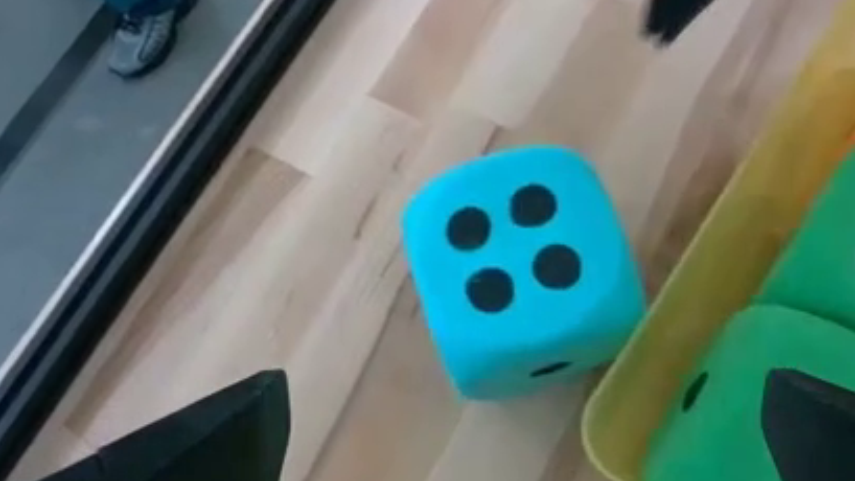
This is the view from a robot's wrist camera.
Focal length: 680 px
(1) If the camera wanted to lean toward the bright green soft foam die located at (709,475), which way would it lean, left or right?
Solution: right
(2) If the teal die located at (519,258) got shoved away from the bright green soft foam die located at (709,475), would it move to the right from the camera's view?
Solution: no
